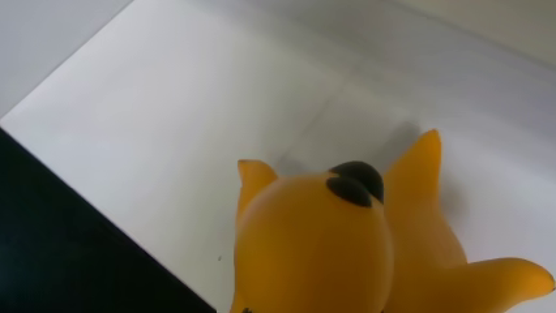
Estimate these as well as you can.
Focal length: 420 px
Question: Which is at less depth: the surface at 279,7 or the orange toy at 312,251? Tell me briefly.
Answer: I'd say the orange toy at 312,251.

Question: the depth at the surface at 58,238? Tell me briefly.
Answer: It's about 31.8 cm away.

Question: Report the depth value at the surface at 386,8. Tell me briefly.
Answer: 26.2 cm from the camera.

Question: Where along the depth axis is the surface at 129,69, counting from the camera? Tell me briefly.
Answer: Roughly 26.7 cm.

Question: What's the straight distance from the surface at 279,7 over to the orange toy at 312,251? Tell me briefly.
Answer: That's roughly 22.7 cm.

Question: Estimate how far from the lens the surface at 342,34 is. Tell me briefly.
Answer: Around 25.7 cm.

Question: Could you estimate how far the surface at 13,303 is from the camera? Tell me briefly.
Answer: Estimated at 29.8 cm.

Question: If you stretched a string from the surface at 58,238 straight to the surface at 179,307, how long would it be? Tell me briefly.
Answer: Looks like 11.3 cm.

